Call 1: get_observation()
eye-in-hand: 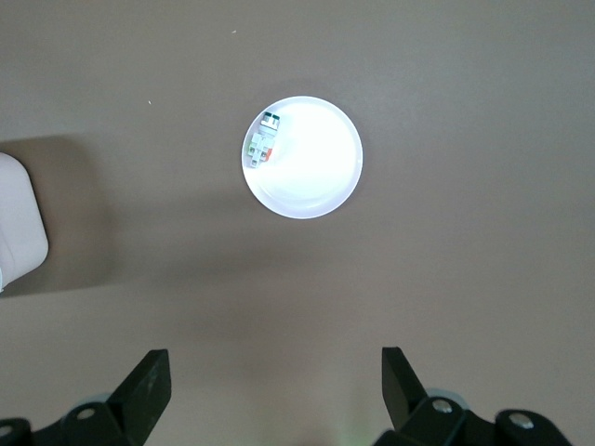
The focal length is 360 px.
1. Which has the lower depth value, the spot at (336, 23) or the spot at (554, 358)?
The spot at (336, 23).
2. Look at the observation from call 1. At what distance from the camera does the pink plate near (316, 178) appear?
56.8 centimetres.
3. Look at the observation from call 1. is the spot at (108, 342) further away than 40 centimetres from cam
Yes.
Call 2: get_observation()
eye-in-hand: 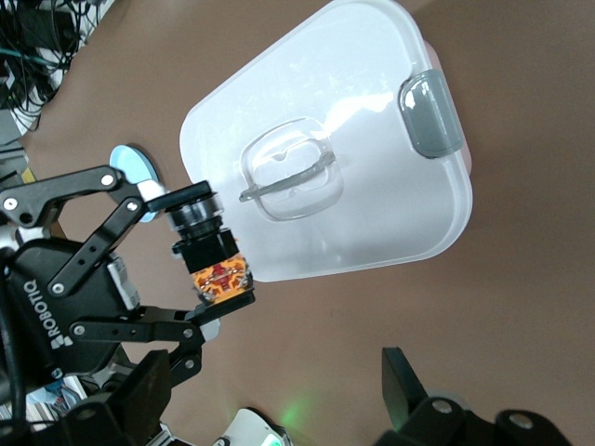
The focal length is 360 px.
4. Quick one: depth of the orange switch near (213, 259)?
21.9 centimetres.
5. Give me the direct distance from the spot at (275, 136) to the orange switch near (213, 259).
20.1 centimetres.
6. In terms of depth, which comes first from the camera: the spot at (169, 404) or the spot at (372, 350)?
The spot at (372, 350).
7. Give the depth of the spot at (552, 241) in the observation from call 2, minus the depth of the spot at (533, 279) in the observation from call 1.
-19.9 centimetres.
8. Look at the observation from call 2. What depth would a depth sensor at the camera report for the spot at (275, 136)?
38.2 centimetres.
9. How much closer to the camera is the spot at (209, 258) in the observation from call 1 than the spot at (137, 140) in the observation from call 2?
19.1 centimetres.
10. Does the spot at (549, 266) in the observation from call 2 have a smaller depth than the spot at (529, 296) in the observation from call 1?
Yes.
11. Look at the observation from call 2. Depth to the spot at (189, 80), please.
63.4 centimetres.
